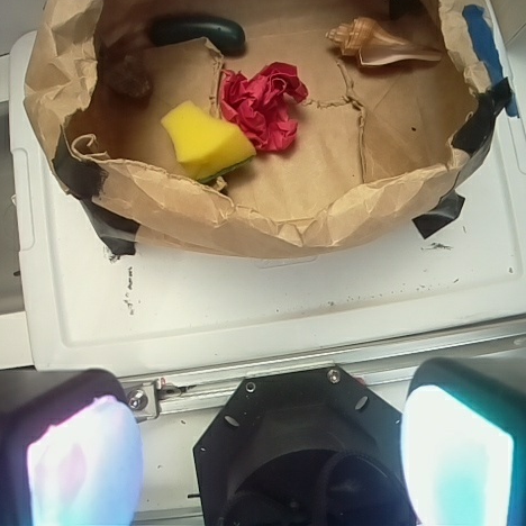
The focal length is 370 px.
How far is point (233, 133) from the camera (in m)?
0.24
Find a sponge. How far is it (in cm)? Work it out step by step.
Location: (208, 139)
Opposite edges: (175, 157), (228, 122)
Size in the image = √((228 − 175)² + (157 − 122)²) = 64 px
Physical size ≈ 4.1 cm
Distance = focal length × physical size / size in the image = 370 × 4.1 / 64 = 23.7 cm
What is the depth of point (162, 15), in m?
0.28
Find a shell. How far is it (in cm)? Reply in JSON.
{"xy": [378, 45], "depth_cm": 26.8}
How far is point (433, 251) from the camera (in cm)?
28.2
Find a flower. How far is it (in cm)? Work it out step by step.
Location: (261, 105)
Opposite edges: (263, 67), (263, 152)
Size in the image = 152 − 67 = 85 px
Physical size ≈ 5.8 cm
Distance = focal length × physical size / size in the image = 370 × 5.8 / 85 = 25.2 cm
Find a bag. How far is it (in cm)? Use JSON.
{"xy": [253, 217], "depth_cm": 15.3}
